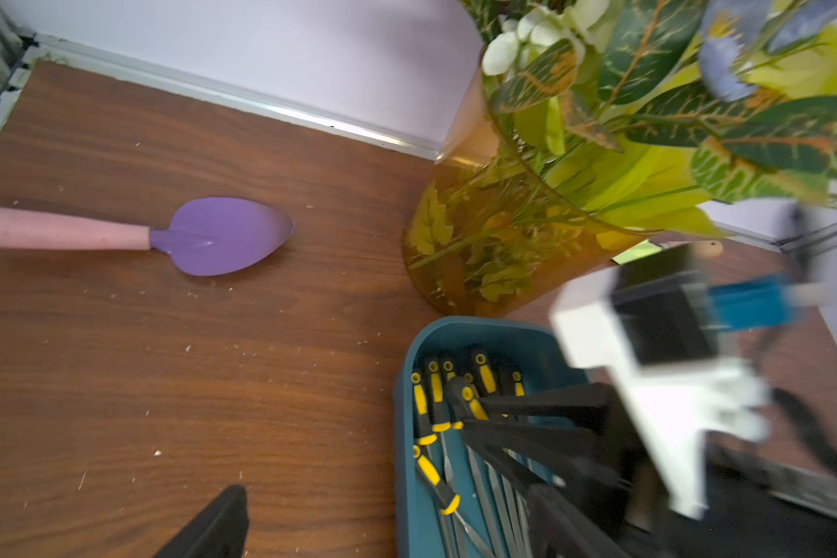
which direction should the robot hand go, and how much, to face the wooden handle at column 80, row 236 straight on
Measure in centimeters. 22.7 cm left and 2.5 cm up
Gripper pointing at the vase with under 5 cm of offset from its axis? no
Which way and how far, horizontally and vertically, to line the fingers up with the purple trowel, in centimeters? 14.4 cm left and 1.5 cm up
